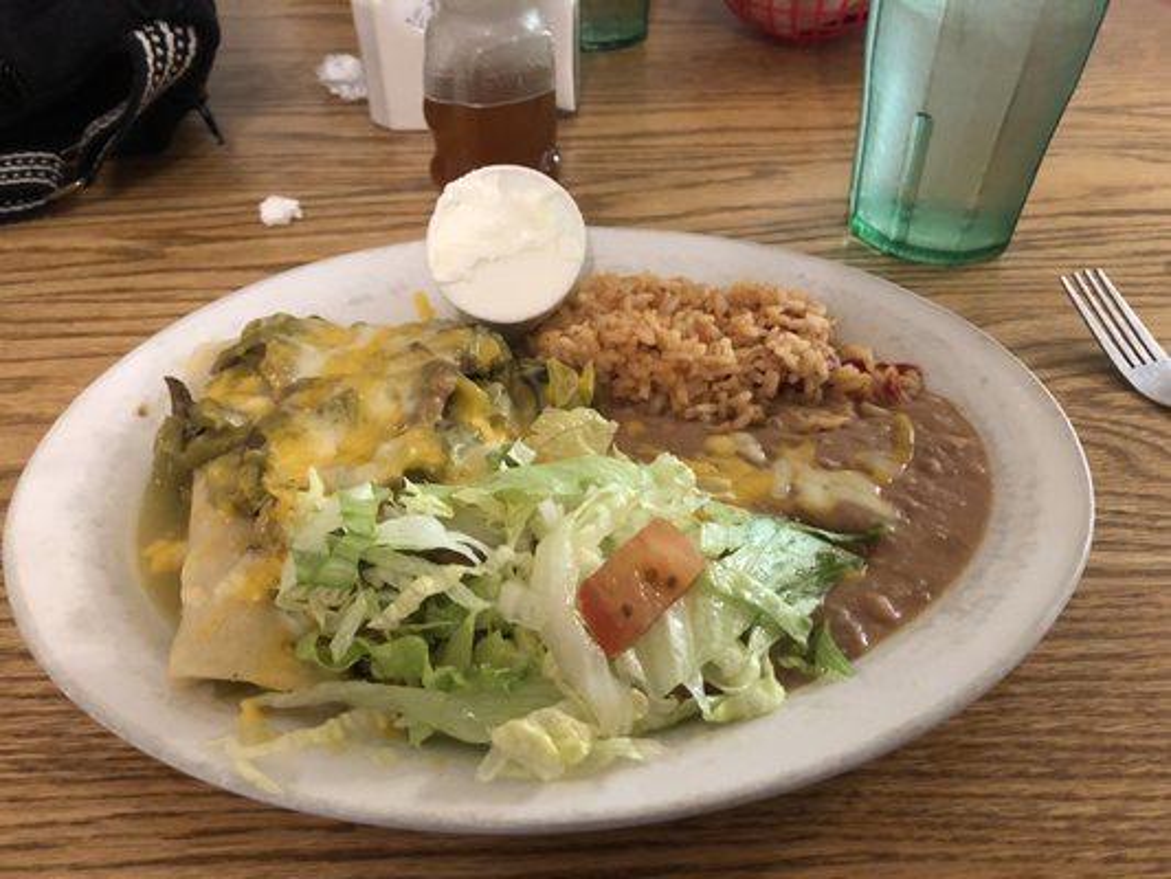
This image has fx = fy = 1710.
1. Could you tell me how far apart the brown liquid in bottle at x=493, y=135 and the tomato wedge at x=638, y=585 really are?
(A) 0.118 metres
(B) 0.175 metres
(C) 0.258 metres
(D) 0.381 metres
(C) 0.258 metres
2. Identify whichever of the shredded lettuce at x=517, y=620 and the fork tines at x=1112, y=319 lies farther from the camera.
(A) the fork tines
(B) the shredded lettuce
(A) the fork tines
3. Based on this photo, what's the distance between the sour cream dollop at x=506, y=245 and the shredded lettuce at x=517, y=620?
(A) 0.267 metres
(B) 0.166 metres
(B) 0.166 metres
